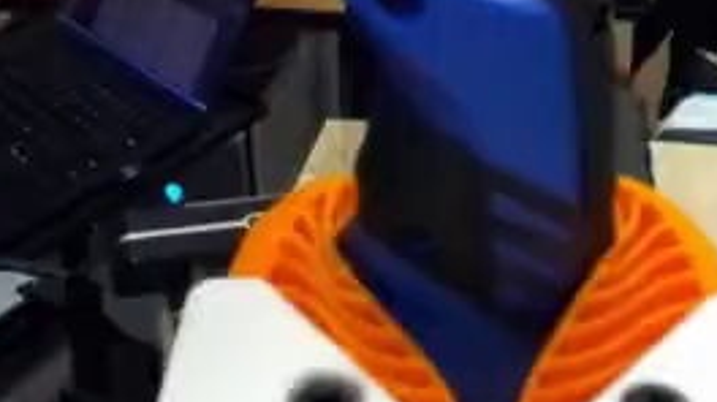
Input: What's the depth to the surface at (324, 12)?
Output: 141.2 centimetres.
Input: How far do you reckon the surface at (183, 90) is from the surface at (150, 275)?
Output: 69.8 centimetres.
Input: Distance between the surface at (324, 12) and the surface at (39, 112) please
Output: 54.4 centimetres.
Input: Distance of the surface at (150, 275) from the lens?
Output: 26.1 centimetres.
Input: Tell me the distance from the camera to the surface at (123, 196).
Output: 86.1 centimetres.
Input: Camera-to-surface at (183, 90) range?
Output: 94.0 centimetres.
